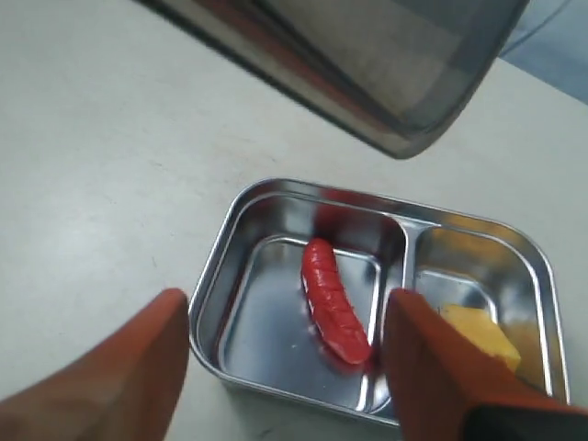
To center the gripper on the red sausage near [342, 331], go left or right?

right

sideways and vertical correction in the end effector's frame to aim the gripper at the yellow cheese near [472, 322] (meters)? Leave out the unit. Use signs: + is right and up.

(0.126, -0.103)

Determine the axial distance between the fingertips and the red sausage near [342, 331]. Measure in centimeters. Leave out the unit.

16.3

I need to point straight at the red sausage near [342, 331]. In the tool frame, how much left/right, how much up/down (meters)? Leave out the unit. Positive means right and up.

(0.037, -0.108)

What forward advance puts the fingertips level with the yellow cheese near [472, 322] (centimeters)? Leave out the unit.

16.6

